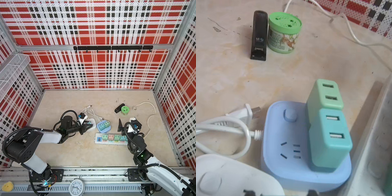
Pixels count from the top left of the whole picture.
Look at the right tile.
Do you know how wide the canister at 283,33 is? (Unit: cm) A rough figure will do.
6 centimeters

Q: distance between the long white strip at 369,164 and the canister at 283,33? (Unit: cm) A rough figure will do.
25 centimeters

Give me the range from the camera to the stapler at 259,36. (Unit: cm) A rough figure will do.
31 centimeters

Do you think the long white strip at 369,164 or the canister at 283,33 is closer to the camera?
The long white strip

